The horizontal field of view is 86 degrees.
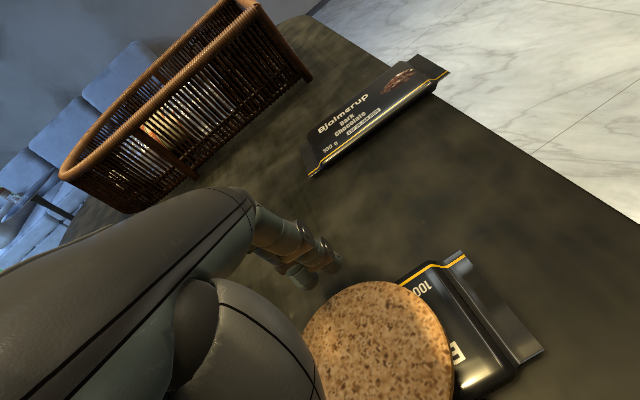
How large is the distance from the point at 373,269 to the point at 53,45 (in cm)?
416.0

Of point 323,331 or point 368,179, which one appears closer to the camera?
point 323,331

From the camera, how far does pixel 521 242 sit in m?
0.198

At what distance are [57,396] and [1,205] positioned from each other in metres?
4.696

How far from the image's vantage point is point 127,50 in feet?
10.322

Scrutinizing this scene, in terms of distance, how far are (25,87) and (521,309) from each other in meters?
4.472

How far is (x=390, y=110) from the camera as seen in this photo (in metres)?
0.329

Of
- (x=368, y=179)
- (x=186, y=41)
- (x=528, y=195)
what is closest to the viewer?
(x=528, y=195)

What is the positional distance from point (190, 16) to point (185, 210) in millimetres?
3906

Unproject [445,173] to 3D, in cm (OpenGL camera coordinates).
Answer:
(9.4, 2.0, -26.0)

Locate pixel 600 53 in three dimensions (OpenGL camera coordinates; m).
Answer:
(1.014, 0.529, -1.252)

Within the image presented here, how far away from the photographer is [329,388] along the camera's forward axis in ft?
0.635

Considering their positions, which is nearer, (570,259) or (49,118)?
(570,259)

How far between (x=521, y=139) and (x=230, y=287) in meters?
1.381

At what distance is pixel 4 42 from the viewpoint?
10.207 feet

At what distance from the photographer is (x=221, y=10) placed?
2.325 ft

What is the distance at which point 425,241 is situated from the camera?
23.6 cm

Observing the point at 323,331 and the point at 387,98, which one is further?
the point at 387,98

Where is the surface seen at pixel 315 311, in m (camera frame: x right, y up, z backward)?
(-0.003, -0.082, -0.255)

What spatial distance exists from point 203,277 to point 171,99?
17.18 inches

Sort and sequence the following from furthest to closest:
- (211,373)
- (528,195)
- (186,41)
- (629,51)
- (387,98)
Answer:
(629,51), (186,41), (387,98), (528,195), (211,373)

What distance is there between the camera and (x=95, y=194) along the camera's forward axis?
55.8 centimetres

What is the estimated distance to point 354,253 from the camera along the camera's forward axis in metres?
0.266
